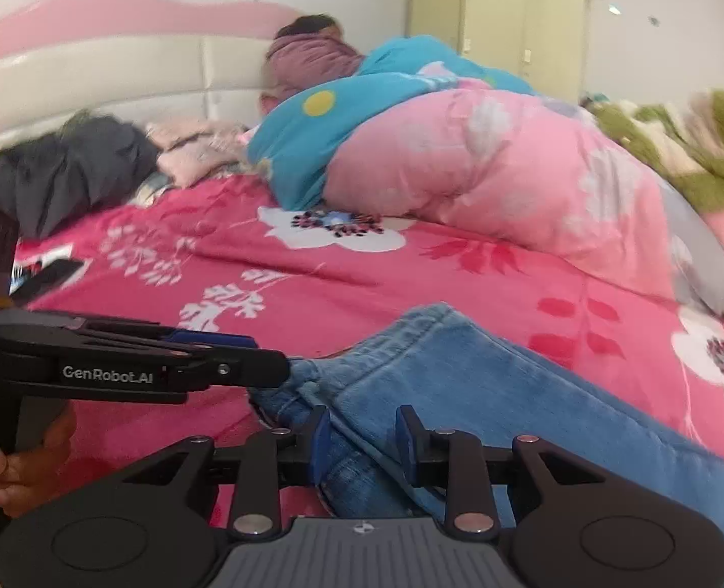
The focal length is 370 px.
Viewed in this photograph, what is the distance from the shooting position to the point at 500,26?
1618 millimetres

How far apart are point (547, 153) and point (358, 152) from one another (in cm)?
26.6

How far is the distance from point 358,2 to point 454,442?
206.7cm

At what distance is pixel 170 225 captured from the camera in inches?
19.29

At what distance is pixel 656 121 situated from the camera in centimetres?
40.9

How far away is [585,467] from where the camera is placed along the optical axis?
6.8cm

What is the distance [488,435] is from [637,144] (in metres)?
0.487

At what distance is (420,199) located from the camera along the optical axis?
1.754 ft

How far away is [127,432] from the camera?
0.633ft

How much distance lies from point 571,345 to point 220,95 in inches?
44.49

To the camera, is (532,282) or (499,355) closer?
(499,355)

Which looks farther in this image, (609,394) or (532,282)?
(532,282)

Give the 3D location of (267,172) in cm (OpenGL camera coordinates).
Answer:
(-16.1, 21.2, -61.7)

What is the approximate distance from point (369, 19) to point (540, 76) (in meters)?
0.969

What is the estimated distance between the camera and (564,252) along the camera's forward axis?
1.523ft

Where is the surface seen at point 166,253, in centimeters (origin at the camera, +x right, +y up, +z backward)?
(-23.9, 5.4, -42.1)

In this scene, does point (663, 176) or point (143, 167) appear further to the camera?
point (143, 167)

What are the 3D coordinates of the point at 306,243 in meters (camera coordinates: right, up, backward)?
(-0.069, 0.064, -0.473)

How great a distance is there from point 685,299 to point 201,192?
84.0cm

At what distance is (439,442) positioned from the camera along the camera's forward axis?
0.095 meters

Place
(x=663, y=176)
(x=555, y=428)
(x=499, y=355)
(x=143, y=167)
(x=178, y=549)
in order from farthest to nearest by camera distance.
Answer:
(x=143, y=167) → (x=663, y=176) → (x=499, y=355) → (x=555, y=428) → (x=178, y=549)

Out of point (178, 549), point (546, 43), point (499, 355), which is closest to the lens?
point (178, 549)

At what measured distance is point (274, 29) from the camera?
1.083 metres
